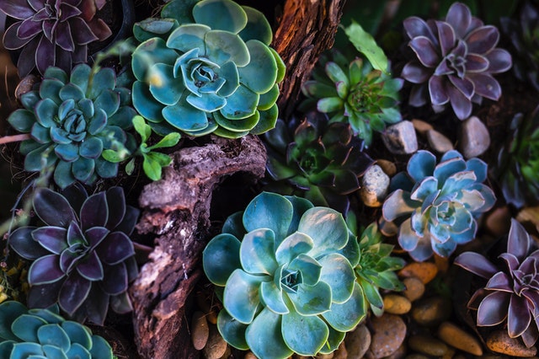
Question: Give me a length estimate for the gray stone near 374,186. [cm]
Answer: 3.4 cm.

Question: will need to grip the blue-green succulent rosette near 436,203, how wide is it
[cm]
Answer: 9.2 cm.

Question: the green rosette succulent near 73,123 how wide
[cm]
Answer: 8.5 cm.

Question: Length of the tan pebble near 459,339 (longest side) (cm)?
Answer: 4.0 cm.

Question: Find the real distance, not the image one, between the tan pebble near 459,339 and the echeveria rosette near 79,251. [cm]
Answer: 30.6 cm.

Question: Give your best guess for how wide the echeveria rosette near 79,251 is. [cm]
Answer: 8.7 cm.

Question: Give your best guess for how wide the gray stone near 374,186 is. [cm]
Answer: 2.1 cm.

